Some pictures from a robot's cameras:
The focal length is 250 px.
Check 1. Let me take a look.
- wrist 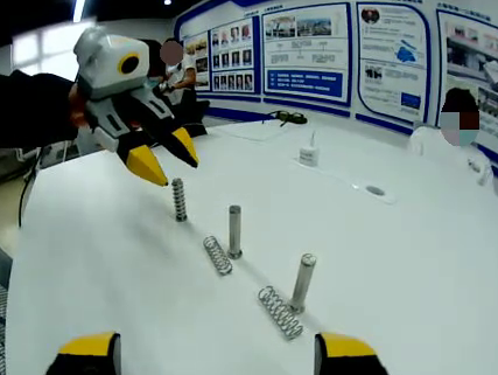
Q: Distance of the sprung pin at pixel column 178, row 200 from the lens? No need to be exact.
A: 31 centimeters, roughly.
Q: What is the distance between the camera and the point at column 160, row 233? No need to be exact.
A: I'd say 29 centimeters.
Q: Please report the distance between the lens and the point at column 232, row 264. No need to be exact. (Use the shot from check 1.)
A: The point at column 232, row 264 sits about 25 centimeters away.
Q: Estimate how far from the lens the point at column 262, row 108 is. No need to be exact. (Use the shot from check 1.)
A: Roughly 304 centimeters from the viewpoint.
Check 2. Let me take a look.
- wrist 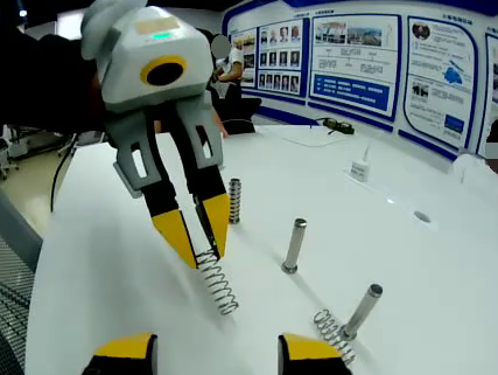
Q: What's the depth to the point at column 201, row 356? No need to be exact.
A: Looks like 15 centimeters.
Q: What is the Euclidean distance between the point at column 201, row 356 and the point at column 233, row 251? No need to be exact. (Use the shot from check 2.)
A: Around 13 centimeters.
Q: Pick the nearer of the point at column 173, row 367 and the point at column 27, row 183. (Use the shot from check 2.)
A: the point at column 173, row 367
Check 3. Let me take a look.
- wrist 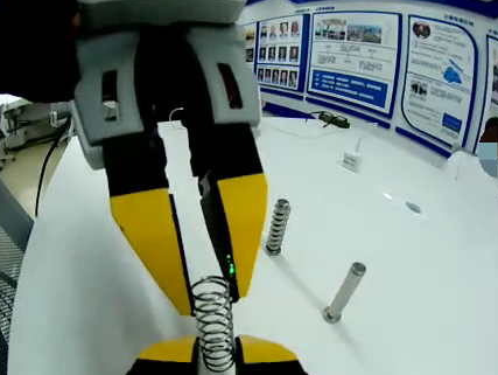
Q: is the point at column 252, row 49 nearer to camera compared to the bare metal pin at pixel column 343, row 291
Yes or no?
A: No.
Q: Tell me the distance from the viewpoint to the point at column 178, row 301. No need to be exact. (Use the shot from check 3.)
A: The camera is 8 centimeters from the point at column 178, row 301.
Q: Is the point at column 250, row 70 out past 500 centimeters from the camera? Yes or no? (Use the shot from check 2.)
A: No.
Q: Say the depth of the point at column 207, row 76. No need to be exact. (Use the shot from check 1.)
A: Maybe 369 centimeters.
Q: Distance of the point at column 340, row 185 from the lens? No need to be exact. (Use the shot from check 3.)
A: Around 43 centimeters.
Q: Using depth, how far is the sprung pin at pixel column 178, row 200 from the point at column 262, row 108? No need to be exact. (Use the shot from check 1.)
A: 293 centimeters
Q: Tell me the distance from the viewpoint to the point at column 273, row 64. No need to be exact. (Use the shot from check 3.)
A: That's 323 centimeters.
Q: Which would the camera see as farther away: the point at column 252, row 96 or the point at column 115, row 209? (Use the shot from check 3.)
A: The point at column 252, row 96 is further.
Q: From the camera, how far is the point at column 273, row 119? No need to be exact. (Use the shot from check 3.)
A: I'd say 93 centimeters.
